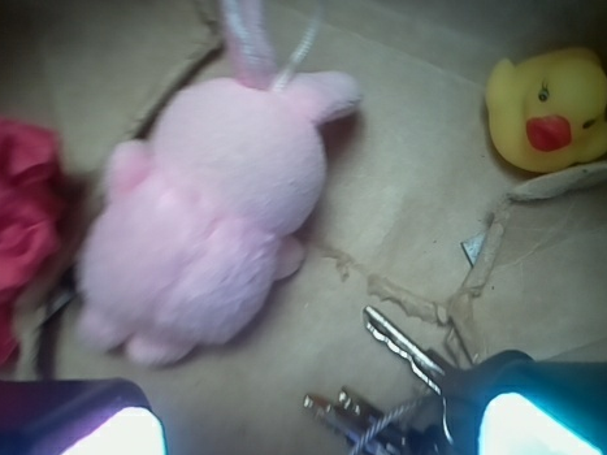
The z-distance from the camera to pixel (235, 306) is 9 cm.
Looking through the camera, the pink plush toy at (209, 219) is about 9 cm away.
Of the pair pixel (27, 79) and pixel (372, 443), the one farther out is pixel (27, 79).
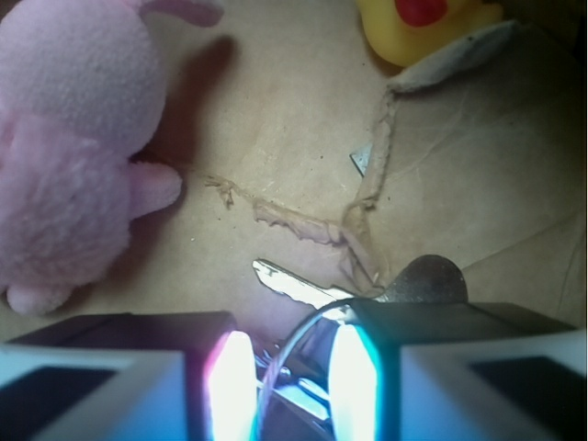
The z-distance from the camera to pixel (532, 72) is 7 cm.
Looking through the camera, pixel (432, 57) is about 6 cm away.
